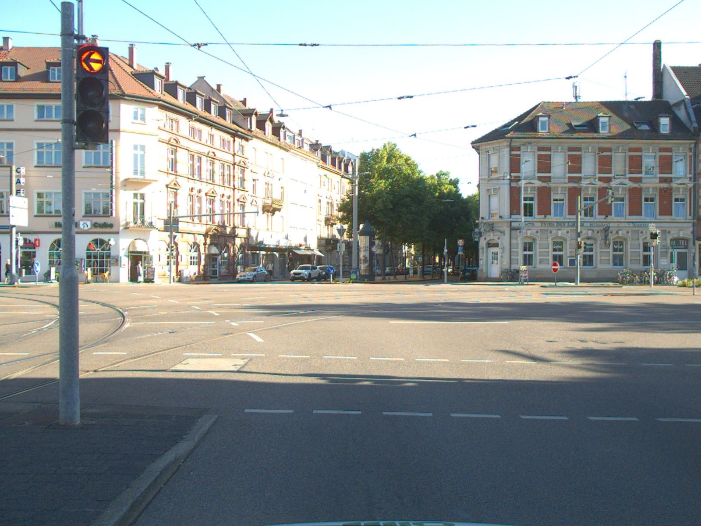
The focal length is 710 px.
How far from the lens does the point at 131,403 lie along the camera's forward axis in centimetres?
716

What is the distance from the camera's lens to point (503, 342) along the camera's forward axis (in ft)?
42.3

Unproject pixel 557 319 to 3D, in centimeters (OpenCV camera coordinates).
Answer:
(519, 136, 1765)

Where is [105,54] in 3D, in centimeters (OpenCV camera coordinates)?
(-217, -176, 629)

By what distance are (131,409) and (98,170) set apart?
178 ft

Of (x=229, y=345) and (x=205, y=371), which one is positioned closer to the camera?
(x=205, y=371)

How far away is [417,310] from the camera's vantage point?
2016 centimetres

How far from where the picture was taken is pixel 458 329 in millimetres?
15259

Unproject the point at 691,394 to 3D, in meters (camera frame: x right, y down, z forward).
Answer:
(4.02, 1.48, 8.30)

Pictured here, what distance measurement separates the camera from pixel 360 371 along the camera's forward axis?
9404mm

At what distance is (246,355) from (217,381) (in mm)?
2257

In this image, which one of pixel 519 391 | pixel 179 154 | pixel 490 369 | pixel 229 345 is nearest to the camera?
pixel 519 391

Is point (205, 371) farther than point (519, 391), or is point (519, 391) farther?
point (205, 371)

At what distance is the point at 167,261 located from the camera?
61332 mm

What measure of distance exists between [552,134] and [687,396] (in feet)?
171

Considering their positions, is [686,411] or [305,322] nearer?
[686,411]

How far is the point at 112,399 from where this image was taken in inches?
289

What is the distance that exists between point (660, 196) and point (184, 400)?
5764 cm

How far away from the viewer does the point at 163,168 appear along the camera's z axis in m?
60.0

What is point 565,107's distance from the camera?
6196 cm

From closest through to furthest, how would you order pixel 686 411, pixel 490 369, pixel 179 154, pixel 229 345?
pixel 686 411 → pixel 490 369 → pixel 229 345 → pixel 179 154

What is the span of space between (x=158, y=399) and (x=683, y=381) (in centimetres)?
660

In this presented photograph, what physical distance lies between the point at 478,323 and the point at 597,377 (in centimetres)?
723
